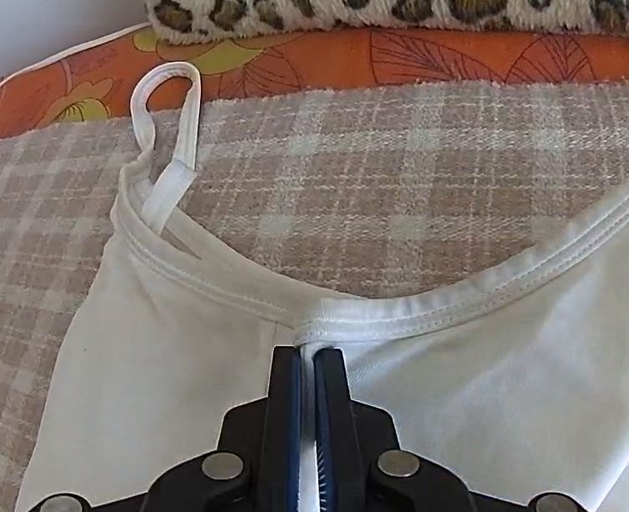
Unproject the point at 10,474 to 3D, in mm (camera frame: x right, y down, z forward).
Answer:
(-122, 90, 169)

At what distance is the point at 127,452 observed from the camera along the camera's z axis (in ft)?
0.503

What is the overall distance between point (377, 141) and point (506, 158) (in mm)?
50

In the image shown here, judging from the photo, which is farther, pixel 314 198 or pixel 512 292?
pixel 314 198

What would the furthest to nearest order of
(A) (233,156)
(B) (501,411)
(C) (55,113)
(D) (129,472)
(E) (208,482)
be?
(C) (55,113) → (A) (233,156) → (D) (129,472) → (B) (501,411) → (E) (208,482)

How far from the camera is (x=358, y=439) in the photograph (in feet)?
0.299

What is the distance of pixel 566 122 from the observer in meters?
0.173

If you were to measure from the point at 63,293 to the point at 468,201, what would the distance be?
170 mm

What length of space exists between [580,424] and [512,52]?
0.161m

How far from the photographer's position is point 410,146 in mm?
189

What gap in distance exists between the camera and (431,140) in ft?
0.612

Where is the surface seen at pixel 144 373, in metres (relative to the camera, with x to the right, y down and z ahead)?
(-0.056, 0.039, 0.162)

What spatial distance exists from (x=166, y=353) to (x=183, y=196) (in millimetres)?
74

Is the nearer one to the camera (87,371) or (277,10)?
(87,371)

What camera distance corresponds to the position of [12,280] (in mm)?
223

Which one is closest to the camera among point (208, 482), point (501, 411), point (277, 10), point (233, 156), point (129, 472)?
point (208, 482)

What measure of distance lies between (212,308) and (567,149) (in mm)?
136

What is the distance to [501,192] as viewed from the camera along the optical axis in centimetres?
16.8

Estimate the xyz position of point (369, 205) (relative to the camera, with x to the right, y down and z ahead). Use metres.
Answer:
(0.020, -0.018, 0.181)

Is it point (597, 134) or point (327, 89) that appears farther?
point (327, 89)

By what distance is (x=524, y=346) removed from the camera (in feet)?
0.430

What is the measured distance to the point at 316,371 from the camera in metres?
0.117

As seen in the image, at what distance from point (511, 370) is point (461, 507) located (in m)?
0.067
